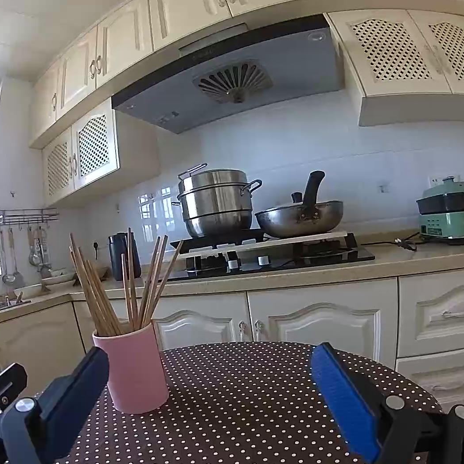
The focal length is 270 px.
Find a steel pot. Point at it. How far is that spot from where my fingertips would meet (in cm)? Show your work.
Where the fingertips would meet: at (212, 346), depth ≈ 12.9 cm
Steel pot: at (214, 198), depth ≈ 96.9 cm
Forward = object depth − fingertip depth = 96.9 − 12.9 = 84.0 cm
Right of the fingertips ≈ 1.4 cm
Down from the fingertips ≈ -29.7 cm
Straight-line distance = √(forward² + right² + down²) = √(84.0² + 1.4² + (-29.7)²) = 89.1 cm
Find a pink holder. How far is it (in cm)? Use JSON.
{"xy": [138, 388], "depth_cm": 31.4}
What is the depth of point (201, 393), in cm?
35.0
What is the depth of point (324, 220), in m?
0.797
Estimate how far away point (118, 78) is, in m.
1.039
